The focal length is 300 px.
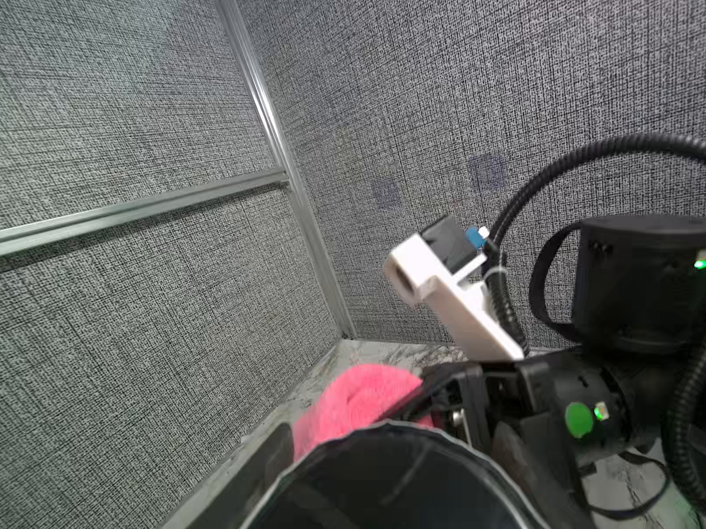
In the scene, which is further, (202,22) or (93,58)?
(202,22)

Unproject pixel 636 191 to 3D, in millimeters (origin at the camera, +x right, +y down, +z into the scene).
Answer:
(459, -111, 427)

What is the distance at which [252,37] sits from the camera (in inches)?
29.16

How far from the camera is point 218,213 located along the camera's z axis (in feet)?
2.27

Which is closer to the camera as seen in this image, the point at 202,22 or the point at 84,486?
the point at 84,486

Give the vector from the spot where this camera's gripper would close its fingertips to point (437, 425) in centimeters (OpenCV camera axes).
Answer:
(3.2, 2.5, 5.1)

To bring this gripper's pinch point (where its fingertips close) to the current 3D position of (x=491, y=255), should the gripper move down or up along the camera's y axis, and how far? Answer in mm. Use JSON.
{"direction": "up", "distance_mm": 57}

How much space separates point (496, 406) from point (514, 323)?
0.136 feet

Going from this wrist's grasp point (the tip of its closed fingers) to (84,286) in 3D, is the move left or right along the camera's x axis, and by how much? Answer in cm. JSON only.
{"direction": "left", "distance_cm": 43.5}

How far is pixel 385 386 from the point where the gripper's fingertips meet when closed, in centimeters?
6.2

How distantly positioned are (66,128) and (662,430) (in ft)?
2.54

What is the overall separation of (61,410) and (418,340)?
68.6cm

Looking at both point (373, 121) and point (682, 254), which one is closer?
point (682, 254)

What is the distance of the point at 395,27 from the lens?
1.799 feet

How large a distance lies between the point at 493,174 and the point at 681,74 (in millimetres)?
269

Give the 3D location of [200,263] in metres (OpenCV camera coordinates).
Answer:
(-0.312, 0.000, 0.657)

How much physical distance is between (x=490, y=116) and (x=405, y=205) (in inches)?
9.36

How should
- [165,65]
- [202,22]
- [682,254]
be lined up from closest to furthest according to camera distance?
[682,254], [165,65], [202,22]

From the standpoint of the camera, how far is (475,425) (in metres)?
0.14

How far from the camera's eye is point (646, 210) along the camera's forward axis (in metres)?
0.43

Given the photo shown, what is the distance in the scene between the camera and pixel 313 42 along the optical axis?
2.143 ft

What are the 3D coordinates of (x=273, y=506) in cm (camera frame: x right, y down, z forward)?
(-1.8, 5.3, 7.1)

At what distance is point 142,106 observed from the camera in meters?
0.60

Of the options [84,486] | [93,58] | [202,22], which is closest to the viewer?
[84,486]

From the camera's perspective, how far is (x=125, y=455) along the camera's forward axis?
21.33 inches

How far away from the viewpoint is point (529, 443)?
0.392 feet

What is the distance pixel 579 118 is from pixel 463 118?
0.19m
